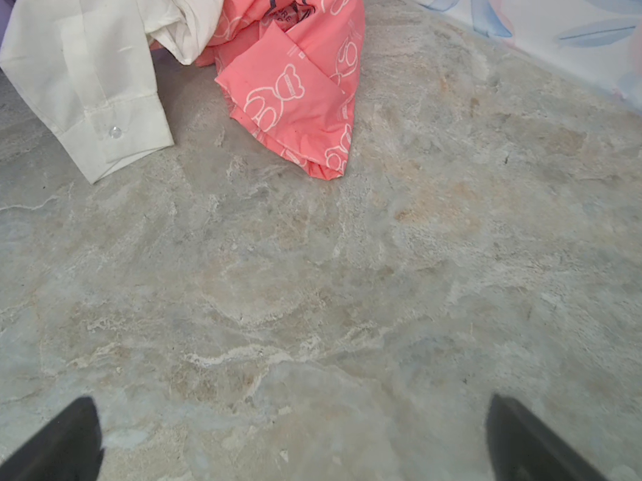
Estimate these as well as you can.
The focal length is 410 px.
- Up-down offset from the TCP line to the coral-pink cloth seen at (287, 40), per the wrist camera?
- Up 29 millimetres
- How far in front of the tool tip does the coral-pink cloth seen at (287, 40) sit along the approach axis, ignoring sideways offset?
- 333 millimetres
